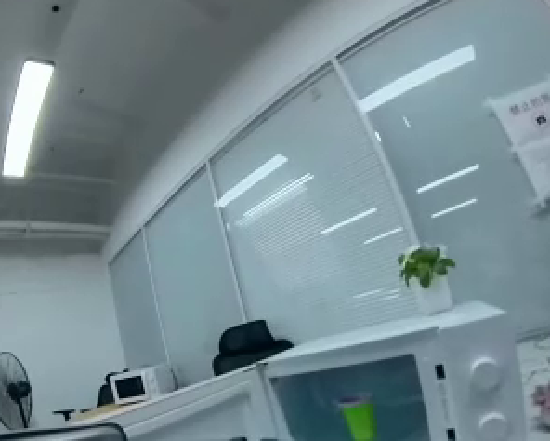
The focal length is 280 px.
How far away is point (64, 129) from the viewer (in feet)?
8.891

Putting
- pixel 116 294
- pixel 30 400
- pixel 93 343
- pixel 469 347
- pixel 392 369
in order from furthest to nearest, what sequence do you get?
pixel 116 294 → pixel 93 343 → pixel 30 400 → pixel 392 369 → pixel 469 347

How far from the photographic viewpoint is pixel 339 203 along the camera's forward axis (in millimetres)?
1448

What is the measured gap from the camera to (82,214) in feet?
10.633

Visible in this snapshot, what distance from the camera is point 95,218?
10.988 feet

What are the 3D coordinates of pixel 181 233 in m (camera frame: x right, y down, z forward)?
(-0.765, 0.087, 2.236)

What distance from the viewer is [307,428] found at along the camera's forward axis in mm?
468

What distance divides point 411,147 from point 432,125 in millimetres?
142

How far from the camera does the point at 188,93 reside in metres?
2.440

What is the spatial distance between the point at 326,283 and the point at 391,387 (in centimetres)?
98.7

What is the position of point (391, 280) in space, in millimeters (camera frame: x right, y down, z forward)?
(536, 254, 1218)

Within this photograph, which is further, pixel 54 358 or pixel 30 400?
pixel 54 358

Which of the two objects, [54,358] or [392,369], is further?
[54,358]

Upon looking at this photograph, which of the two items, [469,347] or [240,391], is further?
[240,391]

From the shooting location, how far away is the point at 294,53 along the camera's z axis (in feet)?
5.871

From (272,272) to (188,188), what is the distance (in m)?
1.085

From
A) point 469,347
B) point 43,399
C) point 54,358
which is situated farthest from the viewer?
point 54,358

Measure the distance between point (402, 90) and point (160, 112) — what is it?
87.48 inches

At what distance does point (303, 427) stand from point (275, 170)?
145.9cm

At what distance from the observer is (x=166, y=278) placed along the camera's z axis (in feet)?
7.566

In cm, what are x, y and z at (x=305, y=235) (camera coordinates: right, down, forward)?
(16.7, 7.8, 153.3)

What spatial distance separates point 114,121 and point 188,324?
7.958 feet

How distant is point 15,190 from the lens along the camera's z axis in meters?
2.734
